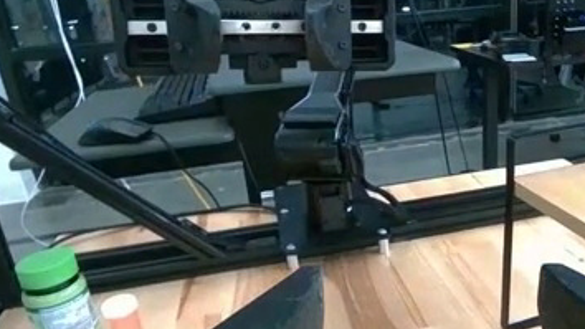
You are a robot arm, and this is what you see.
(1) Distance of pixel (179, 71) from the lens? Roughly is fine.
Solution: ~37 centimeters.
(2) Distance of pixel (119, 305) from the lens? Roughly is fine.
Solution: ~48 centimeters.
(3) Distance of pixel (17, 209) from the lens? Roughly is fine.
Solution: ~315 centimeters.
(4) Distance of pixel (275, 88) from the lens? Roughly is fine.
Solution: ~94 centimeters.
(5) Distance of pixel (547, 57) from the lens? Roughly is fine.
Solution: ~205 centimeters.
(6) Distance of pixel (48, 104) from the lens? Roughly is fine.
Solution: ~377 centimeters.
